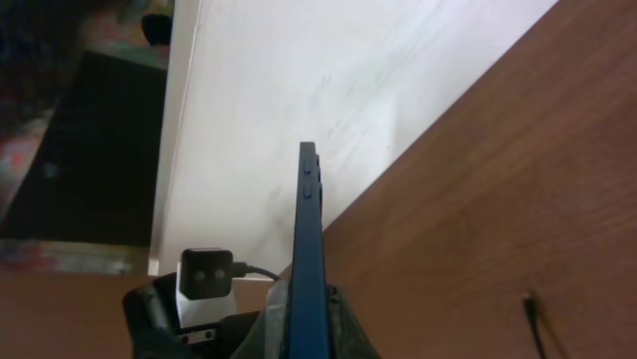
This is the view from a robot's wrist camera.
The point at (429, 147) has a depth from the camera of 516 mm.
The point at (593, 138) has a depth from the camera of 310 mm.
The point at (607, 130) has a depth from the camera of 301 mm.
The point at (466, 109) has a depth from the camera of 461 mm.
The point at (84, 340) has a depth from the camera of 731 mm.
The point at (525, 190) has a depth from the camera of 362 mm.
